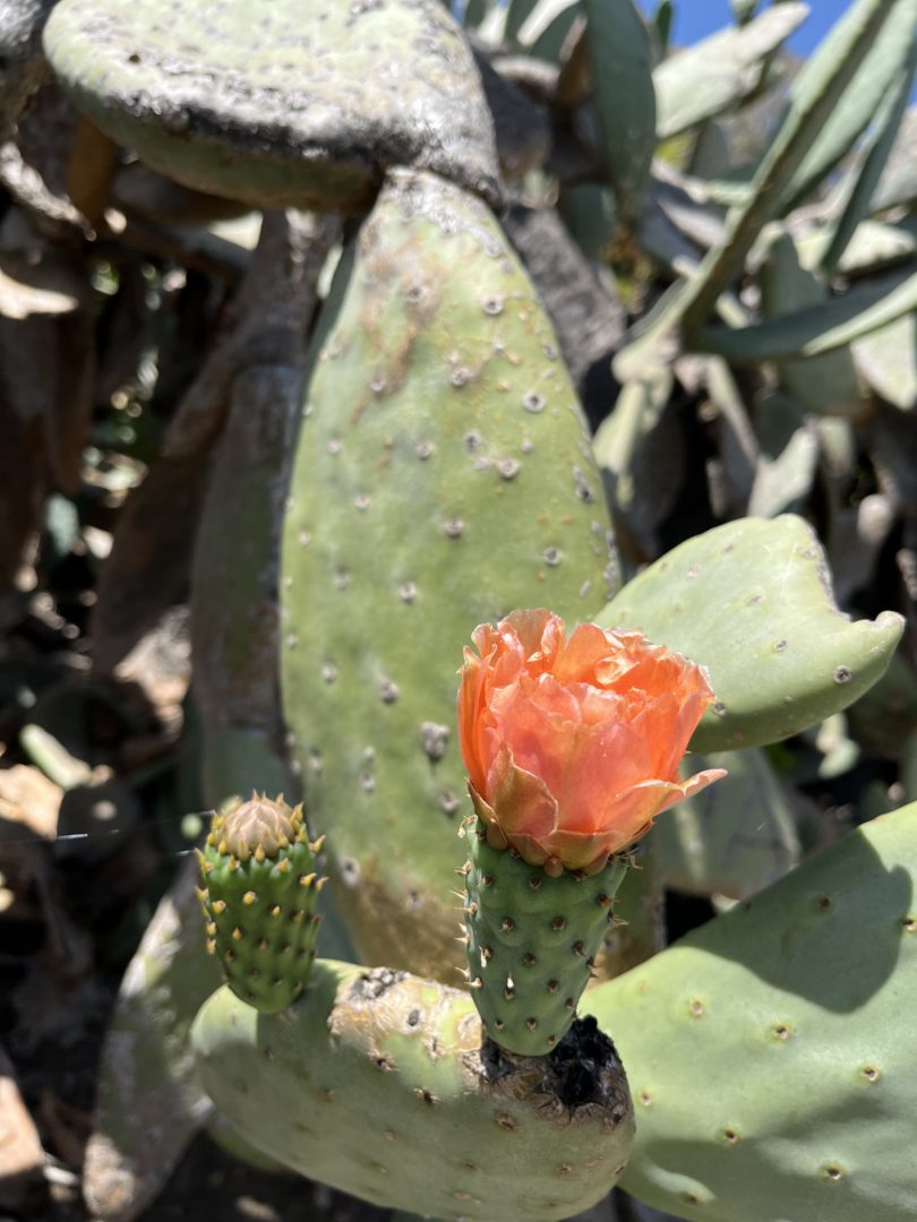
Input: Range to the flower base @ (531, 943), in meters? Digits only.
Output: 0.403
